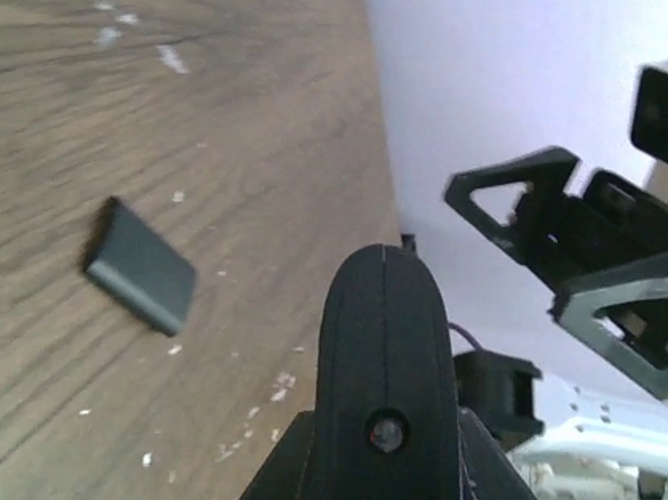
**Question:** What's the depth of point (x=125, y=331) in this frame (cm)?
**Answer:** 28.7 cm.

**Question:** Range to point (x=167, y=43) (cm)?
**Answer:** 32.4 cm.

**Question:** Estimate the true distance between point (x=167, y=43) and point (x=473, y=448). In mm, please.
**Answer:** 300 mm.

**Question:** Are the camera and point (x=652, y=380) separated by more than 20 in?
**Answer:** No.

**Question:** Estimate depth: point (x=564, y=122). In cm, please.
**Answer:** 72.3 cm.

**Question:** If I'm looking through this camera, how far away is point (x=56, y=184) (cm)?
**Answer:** 25.1 cm.

